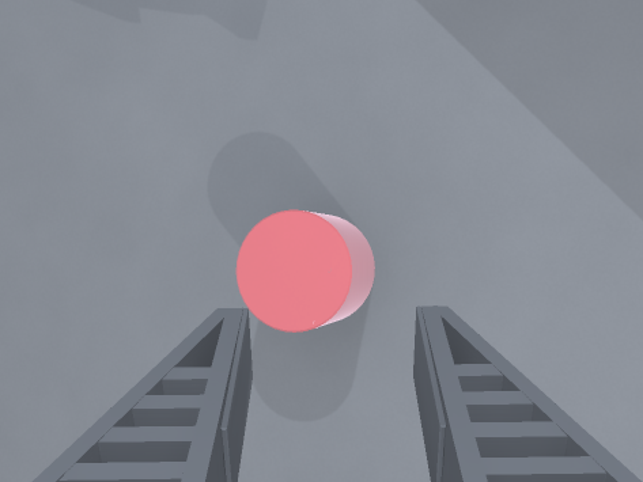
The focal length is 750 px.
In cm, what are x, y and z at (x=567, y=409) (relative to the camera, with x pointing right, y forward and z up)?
(6.5, 19.9, -4.5)

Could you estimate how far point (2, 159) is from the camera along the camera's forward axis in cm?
25.1

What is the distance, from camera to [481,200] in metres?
0.206

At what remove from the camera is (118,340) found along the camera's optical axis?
23.8cm

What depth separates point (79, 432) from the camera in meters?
0.241

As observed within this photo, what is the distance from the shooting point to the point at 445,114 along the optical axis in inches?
8.25

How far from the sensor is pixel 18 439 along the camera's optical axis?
24.8 centimetres

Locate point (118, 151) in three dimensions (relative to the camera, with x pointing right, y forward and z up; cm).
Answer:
(-6.4, 23.9, 2.9)

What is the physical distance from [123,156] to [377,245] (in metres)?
0.087

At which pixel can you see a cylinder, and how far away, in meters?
(303, 270), 0.192 meters

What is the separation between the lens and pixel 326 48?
0.721 feet

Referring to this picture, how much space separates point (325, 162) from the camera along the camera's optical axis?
219mm
